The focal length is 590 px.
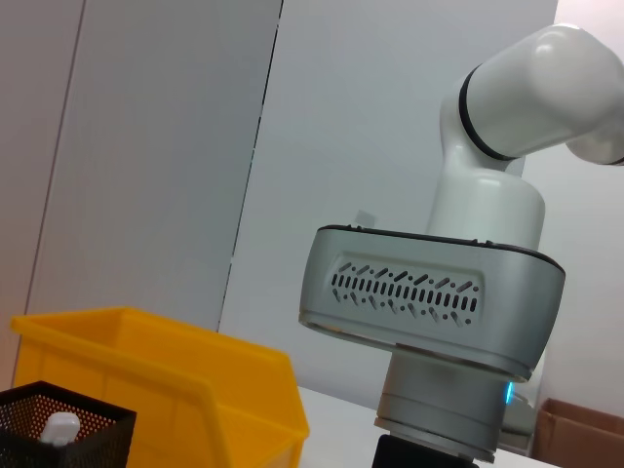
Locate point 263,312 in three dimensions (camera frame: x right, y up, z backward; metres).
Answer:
(-0.067, -0.121, -0.944)

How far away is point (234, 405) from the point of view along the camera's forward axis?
1.762 feet

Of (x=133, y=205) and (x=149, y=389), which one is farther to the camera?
(x=133, y=205)

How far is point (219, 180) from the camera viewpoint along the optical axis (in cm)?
87.1

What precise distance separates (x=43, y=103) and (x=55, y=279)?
0.562ft

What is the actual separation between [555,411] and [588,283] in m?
0.643

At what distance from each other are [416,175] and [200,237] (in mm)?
329

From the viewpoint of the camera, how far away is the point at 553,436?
264.1cm

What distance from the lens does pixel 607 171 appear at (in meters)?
2.858

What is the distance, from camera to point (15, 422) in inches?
13.87

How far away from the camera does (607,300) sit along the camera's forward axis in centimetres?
287.5

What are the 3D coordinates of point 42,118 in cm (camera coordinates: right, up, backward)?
(-23.8, 10.7, -54.3)

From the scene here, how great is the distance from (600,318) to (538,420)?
1.950ft

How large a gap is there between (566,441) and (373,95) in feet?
7.529

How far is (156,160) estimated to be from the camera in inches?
28.15

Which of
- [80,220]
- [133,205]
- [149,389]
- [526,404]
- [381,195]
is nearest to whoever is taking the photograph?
[149,389]

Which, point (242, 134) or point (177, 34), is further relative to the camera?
point (242, 134)

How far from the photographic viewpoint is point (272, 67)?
37.37 inches

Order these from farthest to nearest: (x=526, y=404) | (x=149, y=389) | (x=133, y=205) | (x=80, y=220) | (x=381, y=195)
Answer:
(x=526, y=404) > (x=381, y=195) > (x=133, y=205) > (x=80, y=220) > (x=149, y=389)

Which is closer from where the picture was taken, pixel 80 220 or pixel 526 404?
pixel 80 220

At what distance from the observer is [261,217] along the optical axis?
949 millimetres

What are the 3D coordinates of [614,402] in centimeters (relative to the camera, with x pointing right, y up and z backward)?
(147.5, -79.2, -286.4)

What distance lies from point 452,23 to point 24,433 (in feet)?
2.513
